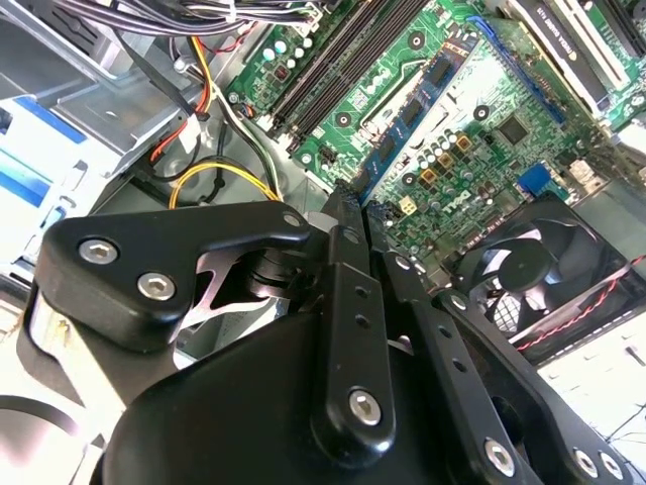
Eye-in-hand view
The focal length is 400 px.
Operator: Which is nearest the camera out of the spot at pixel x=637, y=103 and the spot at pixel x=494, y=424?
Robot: The spot at pixel x=494, y=424 is the nearer one.
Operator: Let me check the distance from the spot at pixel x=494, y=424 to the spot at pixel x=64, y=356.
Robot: Estimated: 7.9 centimetres.
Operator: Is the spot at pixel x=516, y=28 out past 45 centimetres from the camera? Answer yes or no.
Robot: No.
